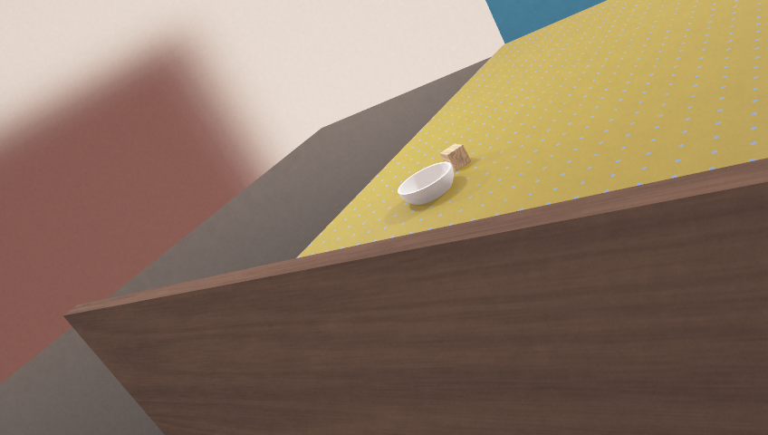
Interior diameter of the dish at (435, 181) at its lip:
8.5 centimeters
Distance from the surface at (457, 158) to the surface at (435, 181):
9.9 centimeters
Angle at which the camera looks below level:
19 deg
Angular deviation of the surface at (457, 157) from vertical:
0 deg
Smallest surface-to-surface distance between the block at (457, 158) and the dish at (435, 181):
1.6 centimeters
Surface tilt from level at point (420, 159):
0 deg
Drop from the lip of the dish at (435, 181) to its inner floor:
2.5 centimeters
